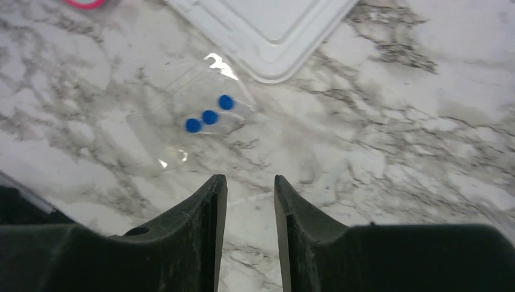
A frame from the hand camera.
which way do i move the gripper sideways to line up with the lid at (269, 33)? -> Right.
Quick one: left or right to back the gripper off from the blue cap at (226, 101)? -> Right.
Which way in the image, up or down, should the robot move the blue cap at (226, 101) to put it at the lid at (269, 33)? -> Up.
